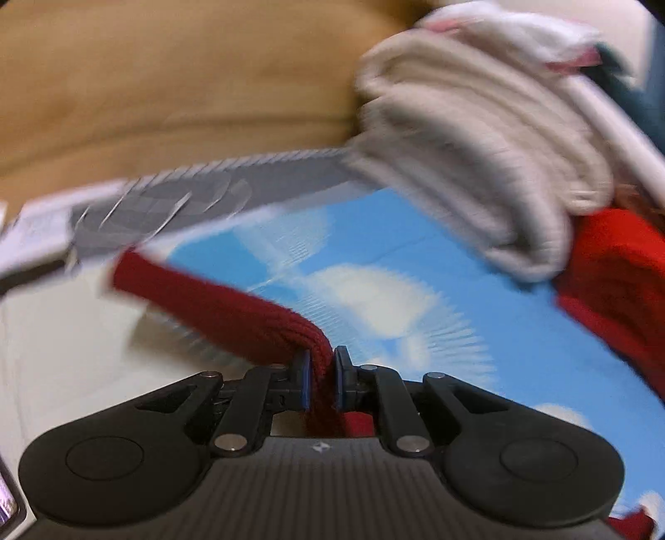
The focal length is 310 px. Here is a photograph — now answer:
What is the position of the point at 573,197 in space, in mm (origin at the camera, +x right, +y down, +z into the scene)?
(478, -153, 434)

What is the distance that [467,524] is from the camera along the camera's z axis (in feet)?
0.114

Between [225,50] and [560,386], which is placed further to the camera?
[225,50]

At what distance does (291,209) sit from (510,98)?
1.609 ft

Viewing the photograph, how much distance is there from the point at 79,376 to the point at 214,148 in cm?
47.0

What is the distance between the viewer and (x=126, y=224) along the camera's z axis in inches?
14.01

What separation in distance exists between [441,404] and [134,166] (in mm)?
548

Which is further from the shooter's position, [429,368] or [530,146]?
[530,146]

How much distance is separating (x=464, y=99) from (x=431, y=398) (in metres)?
0.638

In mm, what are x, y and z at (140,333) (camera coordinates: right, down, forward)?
(-172, 52, 250)

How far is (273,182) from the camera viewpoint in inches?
21.64

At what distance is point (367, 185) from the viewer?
642 mm

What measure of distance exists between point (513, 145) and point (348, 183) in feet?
1.145

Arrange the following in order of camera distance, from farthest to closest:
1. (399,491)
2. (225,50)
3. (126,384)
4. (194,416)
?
(225,50) > (126,384) > (194,416) > (399,491)

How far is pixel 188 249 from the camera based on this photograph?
35.6 centimetres

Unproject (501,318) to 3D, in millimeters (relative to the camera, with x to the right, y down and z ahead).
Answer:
(269, 62, 410)

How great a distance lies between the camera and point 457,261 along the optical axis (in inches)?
19.79

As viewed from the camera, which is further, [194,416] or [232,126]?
[232,126]

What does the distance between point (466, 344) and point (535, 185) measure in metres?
0.331

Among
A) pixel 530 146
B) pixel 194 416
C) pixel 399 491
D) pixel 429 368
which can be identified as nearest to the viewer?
pixel 399 491

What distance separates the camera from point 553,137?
1.398 feet

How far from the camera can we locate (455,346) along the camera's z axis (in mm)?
343

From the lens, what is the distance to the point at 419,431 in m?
0.064
